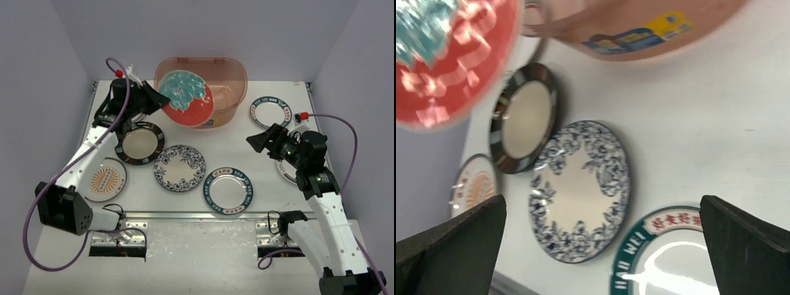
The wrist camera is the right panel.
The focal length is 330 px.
[request] How far to the left or right of where the gripper is pointing is the blue-white floral plate at 581,192, in centimeters? Leave out the unit. Use signs: + is left.
[reply] 3.4
[request] remaining fingertip advance to the teal-rimmed lettered plate at 684,283, in centimeters? Leave out the unit.
[reply] 4.9
[request] Where's the teal-rimmed lettered plate at 684,283 relative to the claw, left or right?
[reply] right
[request] how far do the fingers have to go forward to get to the blue-white floral plate at 581,192
In centimeters, please. Leave out the unit.
[reply] 20.8
